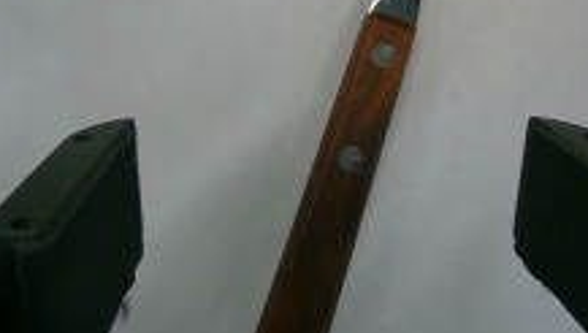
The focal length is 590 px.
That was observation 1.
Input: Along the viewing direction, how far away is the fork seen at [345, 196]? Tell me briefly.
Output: Around 14.1 centimetres.
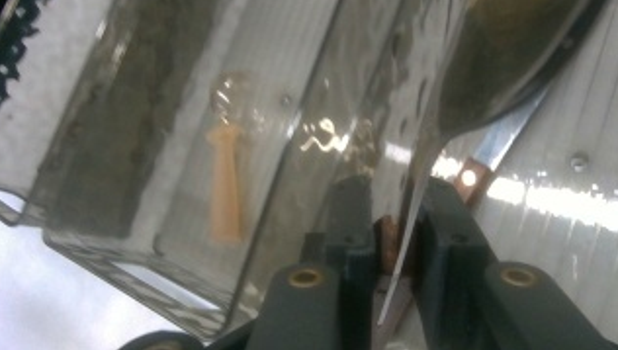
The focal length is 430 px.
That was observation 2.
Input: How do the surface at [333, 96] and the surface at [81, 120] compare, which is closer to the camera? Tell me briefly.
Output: I'd say the surface at [333, 96].
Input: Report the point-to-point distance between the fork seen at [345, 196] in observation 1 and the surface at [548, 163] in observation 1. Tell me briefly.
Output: Looks like 5.6 centimetres.
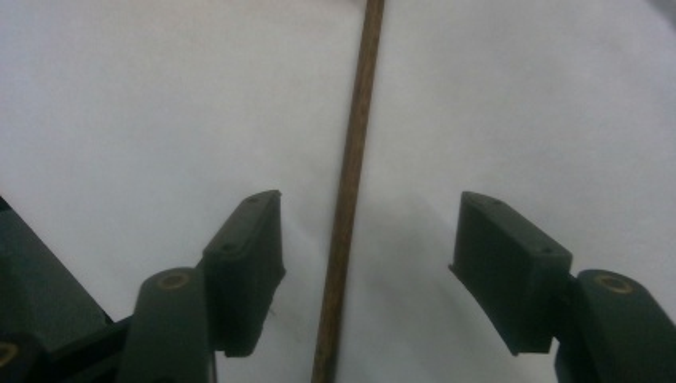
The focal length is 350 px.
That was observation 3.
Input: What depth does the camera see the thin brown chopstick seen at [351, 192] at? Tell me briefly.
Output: Maybe 12.6 centimetres.
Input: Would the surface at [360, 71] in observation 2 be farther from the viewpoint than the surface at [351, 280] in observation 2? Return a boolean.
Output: true
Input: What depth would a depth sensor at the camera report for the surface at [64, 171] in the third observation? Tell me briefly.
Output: The depth is 13.0 centimetres.
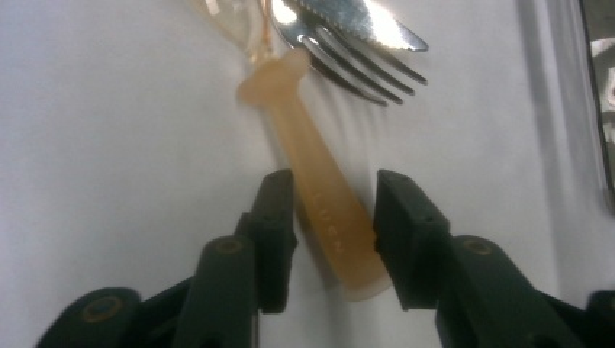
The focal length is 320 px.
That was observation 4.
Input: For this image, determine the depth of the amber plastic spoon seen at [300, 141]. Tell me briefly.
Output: 10.6 centimetres.
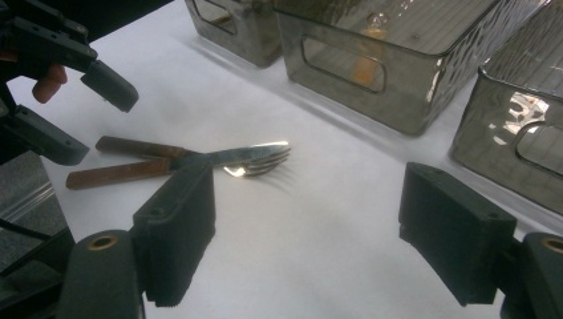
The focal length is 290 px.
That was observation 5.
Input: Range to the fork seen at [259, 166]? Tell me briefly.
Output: About 24.0 centimetres from the camera.
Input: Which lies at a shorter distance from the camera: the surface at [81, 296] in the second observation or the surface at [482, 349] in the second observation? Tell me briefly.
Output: The surface at [482, 349] in the second observation is closer.
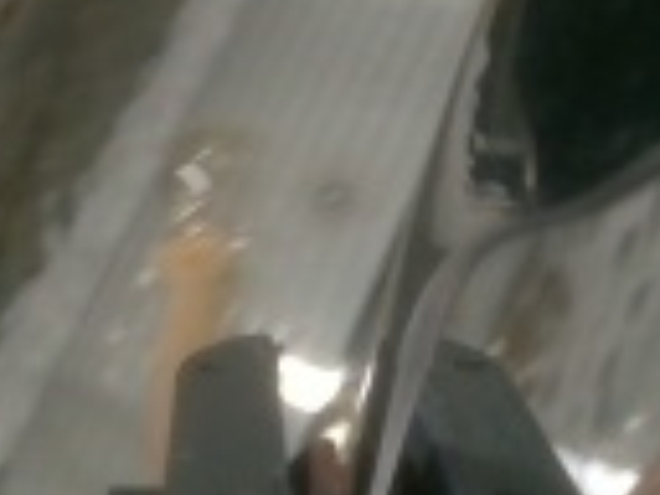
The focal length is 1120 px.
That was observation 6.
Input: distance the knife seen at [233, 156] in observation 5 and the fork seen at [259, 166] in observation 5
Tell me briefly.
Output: Best guess: 2.5 centimetres.
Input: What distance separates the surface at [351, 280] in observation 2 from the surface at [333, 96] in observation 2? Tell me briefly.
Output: Straight line: 13.2 centimetres.
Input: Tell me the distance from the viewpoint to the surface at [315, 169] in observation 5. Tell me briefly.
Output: Around 23.3 centimetres.
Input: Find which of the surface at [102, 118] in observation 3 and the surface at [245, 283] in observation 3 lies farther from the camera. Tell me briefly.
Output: The surface at [102, 118] in observation 3 is more distant.
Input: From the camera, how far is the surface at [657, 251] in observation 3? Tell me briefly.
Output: 12.4 centimetres, roughly.
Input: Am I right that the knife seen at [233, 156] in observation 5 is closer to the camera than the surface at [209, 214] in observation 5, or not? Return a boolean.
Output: false
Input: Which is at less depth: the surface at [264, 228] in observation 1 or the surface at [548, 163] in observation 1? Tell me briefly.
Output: Going with the surface at [548, 163] in observation 1.
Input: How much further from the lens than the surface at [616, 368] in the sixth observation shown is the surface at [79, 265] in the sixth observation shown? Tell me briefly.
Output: 10.6 centimetres, approximately.
